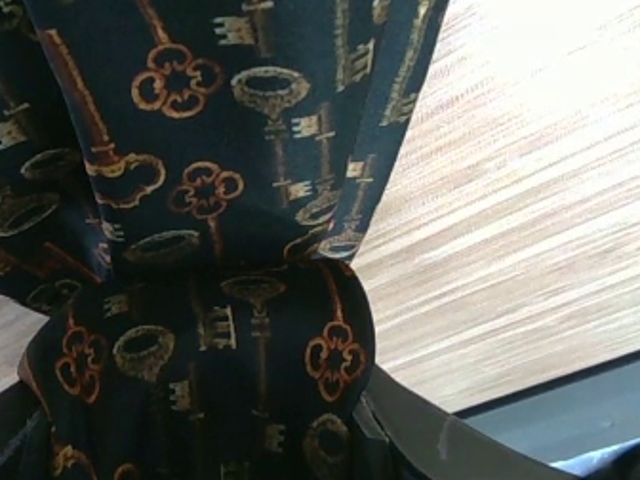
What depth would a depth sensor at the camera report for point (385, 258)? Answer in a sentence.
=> It's roughly 5.9in from the lens.
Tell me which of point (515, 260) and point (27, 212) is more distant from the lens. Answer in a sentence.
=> Point (515, 260) is further.
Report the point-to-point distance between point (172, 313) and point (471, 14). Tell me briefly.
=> Approximately 2.1in.
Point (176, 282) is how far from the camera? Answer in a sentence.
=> Its depth is about 4.0in.
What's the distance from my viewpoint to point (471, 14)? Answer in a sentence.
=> Point (471, 14) sits about 3.7in away.
